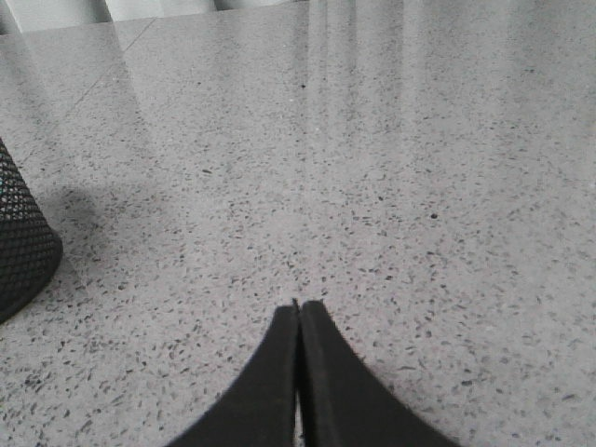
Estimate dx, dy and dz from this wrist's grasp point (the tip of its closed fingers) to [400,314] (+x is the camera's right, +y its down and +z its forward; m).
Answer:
(0.035, 0.005, 0.048)

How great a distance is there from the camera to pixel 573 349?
5.77 inches

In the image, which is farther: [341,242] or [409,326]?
[341,242]

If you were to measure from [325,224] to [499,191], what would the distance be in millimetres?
84

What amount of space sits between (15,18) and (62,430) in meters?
0.590

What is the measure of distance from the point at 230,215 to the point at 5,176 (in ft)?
0.309

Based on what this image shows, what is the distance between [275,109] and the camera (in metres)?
0.316

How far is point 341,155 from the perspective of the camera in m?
0.258

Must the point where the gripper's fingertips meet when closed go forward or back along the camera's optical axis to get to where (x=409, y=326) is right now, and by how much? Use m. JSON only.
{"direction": "forward", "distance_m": 0.043}

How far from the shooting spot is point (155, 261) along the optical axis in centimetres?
20.3

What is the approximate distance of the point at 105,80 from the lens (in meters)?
0.401

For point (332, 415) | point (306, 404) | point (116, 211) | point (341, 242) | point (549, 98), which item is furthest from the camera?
point (549, 98)

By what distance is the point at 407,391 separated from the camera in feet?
0.464

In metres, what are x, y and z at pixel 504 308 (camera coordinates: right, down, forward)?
(0.072, 0.033, 0.162)

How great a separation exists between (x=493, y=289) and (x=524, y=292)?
0.035ft

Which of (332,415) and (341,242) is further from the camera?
(341,242)

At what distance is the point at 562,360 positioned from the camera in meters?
0.144

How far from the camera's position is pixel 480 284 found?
17.2 cm

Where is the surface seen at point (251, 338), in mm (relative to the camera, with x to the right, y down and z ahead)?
(-18, 45, 164)

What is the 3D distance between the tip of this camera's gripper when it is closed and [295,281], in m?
0.067

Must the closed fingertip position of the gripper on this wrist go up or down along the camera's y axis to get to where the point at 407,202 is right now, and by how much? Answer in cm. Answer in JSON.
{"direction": "up", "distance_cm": 3.7}

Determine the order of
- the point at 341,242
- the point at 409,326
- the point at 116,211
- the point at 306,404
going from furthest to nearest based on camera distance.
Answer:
1. the point at 116,211
2. the point at 341,242
3. the point at 409,326
4. the point at 306,404

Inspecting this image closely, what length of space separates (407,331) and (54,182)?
219 mm

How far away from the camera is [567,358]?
0.145 m

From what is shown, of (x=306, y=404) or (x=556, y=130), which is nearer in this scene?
(x=306, y=404)

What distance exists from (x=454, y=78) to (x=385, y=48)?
0.085m

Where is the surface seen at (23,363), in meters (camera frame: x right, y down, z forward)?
(-0.100, 0.054, 0.166)
